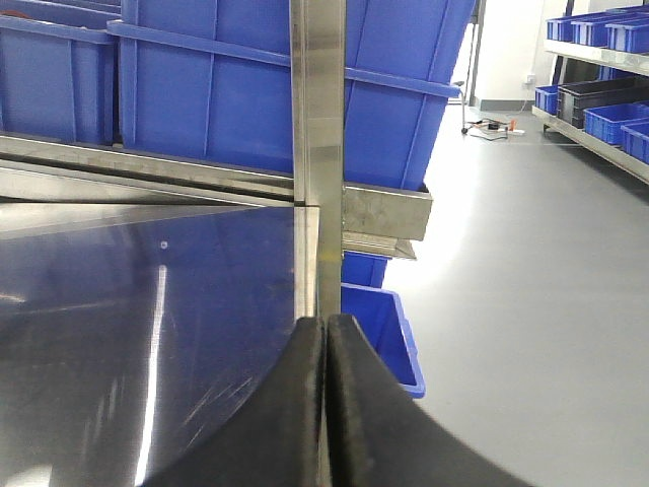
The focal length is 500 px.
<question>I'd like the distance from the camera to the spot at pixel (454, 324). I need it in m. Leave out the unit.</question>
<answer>1.844</answer>
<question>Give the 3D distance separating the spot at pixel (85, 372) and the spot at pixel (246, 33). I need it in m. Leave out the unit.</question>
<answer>0.483</answer>
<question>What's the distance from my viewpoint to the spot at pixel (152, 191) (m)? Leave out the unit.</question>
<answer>0.674</answer>
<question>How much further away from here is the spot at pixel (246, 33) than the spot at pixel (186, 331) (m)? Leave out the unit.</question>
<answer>0.272</answer>
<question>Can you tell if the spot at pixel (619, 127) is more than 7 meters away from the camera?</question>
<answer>no</answer>
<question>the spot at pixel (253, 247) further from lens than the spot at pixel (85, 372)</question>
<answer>yes</answer>
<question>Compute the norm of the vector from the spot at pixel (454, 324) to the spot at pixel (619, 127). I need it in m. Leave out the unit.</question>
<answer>2.132</answer>
